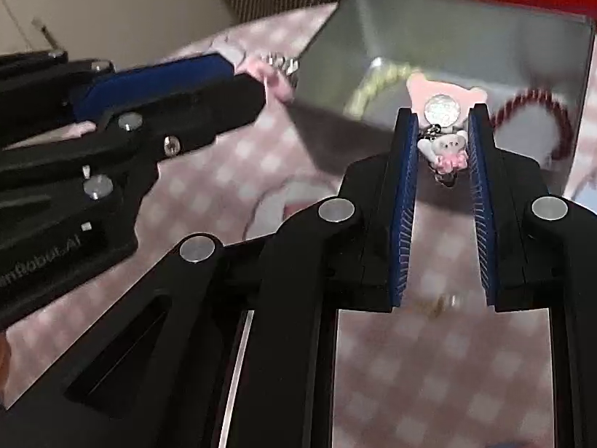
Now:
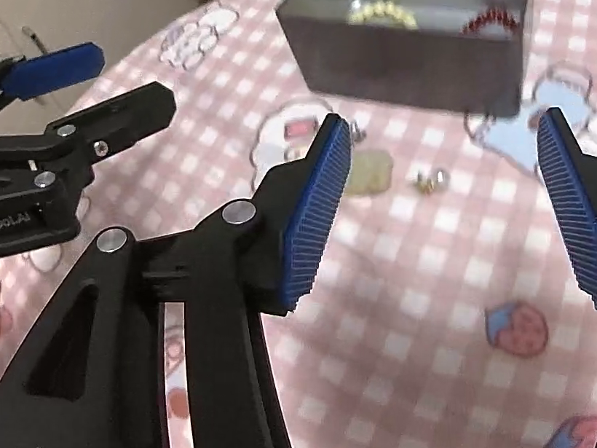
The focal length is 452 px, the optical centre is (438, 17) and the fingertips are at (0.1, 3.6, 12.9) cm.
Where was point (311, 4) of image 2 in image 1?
[327, 54]
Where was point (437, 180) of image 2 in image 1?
[450, 303]
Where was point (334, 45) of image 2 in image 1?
[336, 129]
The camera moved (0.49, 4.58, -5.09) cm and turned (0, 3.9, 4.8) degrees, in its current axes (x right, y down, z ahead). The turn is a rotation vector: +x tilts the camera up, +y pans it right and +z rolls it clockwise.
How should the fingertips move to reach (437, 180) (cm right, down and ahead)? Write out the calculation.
Match in image 1: (450, 303)
Lens distortion: too large to triangulate
Depth ~ 23.9 cm
Right of the camera ~ -0.1 cm
Down from the camera ~ 9.1 cm
Offset = (right, down, depth) - fingertips = (-0.1, 9.1, 23.9) - (0.1, 3.6, 12.9) = (-0.2, 5.5, 11.0) cm
Between the fingers? no
